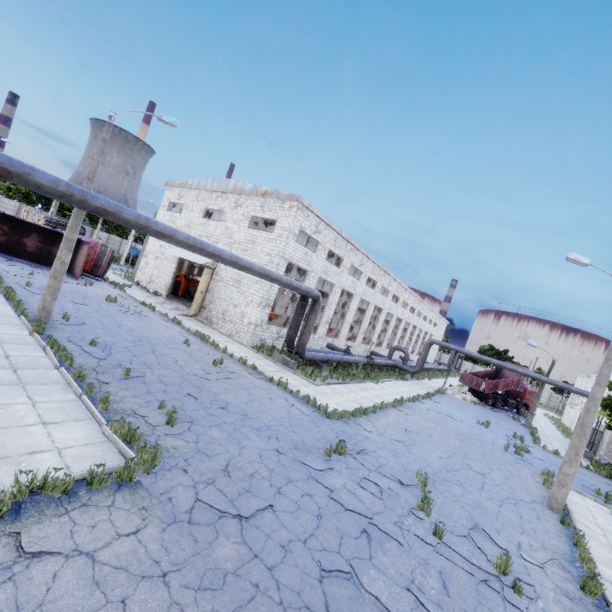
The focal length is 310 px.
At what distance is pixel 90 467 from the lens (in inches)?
216

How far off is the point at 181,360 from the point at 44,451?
8.01 m

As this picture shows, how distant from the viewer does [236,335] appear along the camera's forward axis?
22.9 m

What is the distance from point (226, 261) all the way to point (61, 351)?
655 centimetres

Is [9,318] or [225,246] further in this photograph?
[225,246]

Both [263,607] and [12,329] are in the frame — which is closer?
[263,607]

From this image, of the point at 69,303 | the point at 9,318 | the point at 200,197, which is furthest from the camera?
the point at 200,197

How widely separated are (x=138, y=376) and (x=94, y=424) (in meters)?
3.15

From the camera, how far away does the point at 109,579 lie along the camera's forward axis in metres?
4.20

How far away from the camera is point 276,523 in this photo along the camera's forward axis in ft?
20.6

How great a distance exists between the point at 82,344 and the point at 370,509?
11.5 meters

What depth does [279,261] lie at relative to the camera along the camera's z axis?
72.9 ft

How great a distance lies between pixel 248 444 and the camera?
29.2ft

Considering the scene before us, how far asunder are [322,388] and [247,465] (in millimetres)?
10332

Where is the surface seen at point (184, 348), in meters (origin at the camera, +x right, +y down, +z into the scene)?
(-6.38, 2.22, 16.00)

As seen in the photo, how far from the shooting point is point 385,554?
648 cm

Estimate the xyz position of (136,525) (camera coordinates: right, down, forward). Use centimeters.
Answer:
(-284, 368, 512)

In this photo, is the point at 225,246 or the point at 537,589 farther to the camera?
the point at 225,246

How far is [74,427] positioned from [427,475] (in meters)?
11.1

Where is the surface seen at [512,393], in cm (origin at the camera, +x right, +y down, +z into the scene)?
(2662, 1130, 3953)

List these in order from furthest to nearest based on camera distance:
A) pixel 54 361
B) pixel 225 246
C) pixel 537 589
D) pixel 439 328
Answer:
pixel 439 328, pixel 225 246, pixel 54 361, pixel 537 589

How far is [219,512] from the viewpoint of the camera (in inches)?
235

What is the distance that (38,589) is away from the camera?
12.5 feet
